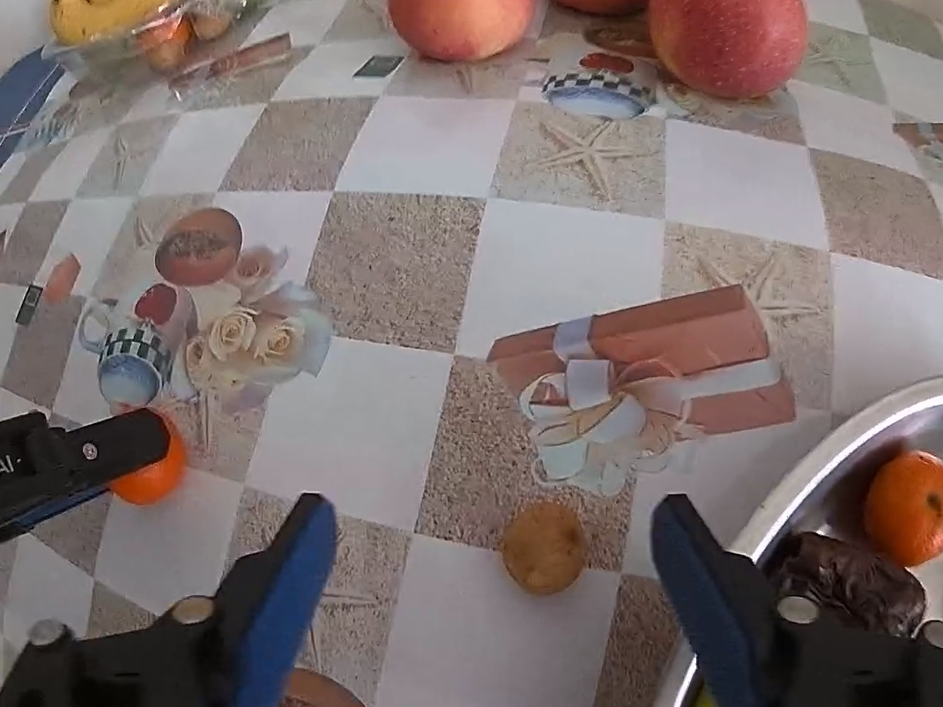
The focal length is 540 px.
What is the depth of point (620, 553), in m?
0.151
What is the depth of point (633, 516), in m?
0.154
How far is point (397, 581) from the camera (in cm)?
15.6
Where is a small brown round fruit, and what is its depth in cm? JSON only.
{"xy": [543, 547], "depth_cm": 13.5}
